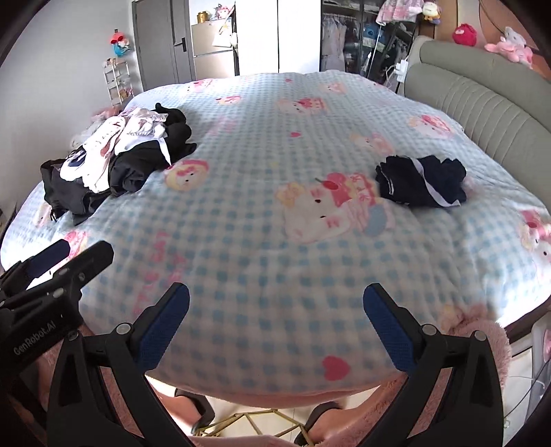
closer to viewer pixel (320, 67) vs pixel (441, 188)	pixel (441, 188)
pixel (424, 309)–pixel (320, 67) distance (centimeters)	213.9
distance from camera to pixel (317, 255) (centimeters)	28.6
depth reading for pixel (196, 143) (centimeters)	56.2
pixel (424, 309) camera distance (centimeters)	20.9
